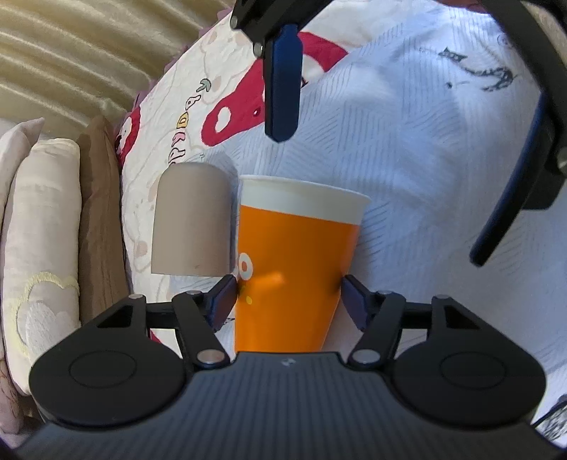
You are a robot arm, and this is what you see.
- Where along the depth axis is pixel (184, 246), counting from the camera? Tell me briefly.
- Close to 0.208 m.
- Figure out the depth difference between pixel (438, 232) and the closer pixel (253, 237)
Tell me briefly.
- 0.028 m more distance.
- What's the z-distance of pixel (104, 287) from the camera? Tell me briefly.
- Around 0.356 m.
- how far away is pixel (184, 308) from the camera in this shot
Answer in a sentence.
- It's roughly 0.087 m from the lens.
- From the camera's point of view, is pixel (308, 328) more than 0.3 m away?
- nope
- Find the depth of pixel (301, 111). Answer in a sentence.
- Its depth is about 0.247 m.
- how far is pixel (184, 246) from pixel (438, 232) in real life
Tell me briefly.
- 0.194 m or so.
